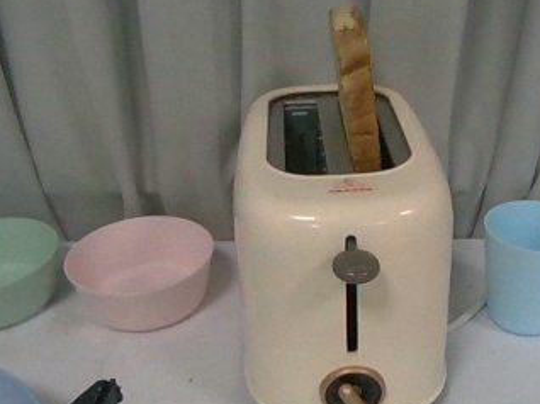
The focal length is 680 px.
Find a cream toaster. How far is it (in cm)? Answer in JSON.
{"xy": [343, 250], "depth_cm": 35.5}
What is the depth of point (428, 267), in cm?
37.4
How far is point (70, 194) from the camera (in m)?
0.605
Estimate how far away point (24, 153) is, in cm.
58.2
